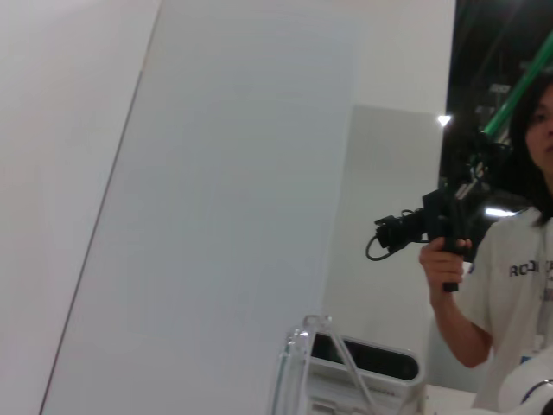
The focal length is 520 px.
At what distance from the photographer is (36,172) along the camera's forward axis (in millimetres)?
684

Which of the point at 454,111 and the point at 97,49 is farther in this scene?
the point at 454,111

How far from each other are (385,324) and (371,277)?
166 millimetres

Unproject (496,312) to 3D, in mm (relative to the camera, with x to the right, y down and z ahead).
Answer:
(441, 200, 1039)

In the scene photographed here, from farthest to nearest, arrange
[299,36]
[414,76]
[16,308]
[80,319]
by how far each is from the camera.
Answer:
[414,76] → [299,36] → [80,319] → [16,308]

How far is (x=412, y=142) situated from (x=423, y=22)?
1.689 ft

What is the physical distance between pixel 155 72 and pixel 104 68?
6.01 inches

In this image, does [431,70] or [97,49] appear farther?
[431,70]

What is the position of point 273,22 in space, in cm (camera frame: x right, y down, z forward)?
(0.5, -35.6, 100.5)

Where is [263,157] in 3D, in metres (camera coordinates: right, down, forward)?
(-0.013, -0.092, 0.916)

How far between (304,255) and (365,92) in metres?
1.32

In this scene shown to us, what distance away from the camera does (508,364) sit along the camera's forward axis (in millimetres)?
1000

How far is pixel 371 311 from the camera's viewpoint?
1.81 m

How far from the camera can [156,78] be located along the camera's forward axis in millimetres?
951

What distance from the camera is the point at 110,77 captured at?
83.6cm

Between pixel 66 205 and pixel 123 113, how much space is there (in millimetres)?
217

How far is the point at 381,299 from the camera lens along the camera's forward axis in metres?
1.82

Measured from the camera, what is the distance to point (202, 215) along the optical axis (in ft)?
2.89

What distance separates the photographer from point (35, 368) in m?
0.76

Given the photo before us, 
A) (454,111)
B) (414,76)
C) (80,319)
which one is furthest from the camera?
(454,111)

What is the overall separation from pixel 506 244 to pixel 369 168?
0.93 meters

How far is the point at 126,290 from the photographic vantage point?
83.9cm

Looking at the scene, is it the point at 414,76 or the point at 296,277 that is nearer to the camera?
the point at 296,277
